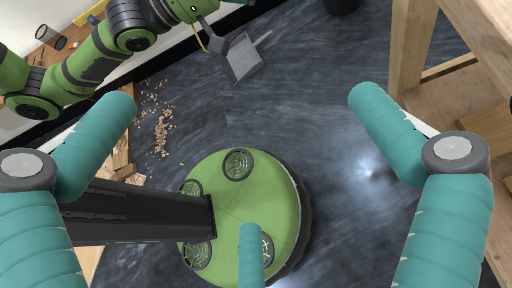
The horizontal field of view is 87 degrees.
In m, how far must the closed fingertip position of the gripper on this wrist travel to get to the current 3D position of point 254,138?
1.220

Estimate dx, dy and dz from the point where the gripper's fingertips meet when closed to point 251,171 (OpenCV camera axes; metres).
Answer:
(-0.012, 0.101, 0.905)

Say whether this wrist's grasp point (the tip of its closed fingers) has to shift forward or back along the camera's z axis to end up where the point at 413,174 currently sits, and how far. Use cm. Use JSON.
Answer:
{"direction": "back", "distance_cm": 5.6}

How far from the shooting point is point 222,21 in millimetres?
1547

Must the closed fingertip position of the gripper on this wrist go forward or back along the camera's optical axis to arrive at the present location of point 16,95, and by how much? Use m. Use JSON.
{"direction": "forward", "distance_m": 0.357}

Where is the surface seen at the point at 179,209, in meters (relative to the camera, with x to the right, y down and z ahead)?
(-0.251, 0.215, 0.883)

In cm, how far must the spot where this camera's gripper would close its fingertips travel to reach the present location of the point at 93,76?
46.3

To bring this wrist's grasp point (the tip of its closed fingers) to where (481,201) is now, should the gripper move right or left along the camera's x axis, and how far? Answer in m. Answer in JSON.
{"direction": "right", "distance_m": 0.054}

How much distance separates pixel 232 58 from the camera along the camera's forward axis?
155.7 centimetres

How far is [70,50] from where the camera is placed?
129.2cm

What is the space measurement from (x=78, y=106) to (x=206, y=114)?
1070 mm

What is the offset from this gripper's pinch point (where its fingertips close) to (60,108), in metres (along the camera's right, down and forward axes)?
(-0.382, -0.075, 0.403)

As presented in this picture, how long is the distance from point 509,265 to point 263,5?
1.489 m

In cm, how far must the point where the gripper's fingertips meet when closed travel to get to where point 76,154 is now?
7.1

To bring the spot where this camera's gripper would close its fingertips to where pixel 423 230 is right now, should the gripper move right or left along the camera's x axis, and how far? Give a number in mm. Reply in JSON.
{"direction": "right", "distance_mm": 41}

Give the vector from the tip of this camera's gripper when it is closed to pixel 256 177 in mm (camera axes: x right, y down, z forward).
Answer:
(7, 122, 890)

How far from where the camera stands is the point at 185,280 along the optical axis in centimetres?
127.7

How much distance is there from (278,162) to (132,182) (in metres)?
0.981

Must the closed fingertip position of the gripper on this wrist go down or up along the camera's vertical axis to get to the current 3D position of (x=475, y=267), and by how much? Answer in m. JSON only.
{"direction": "down", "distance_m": 0.020}

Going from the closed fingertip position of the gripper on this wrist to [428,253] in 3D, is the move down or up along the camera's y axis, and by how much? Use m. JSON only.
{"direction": "down", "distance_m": 0.018}
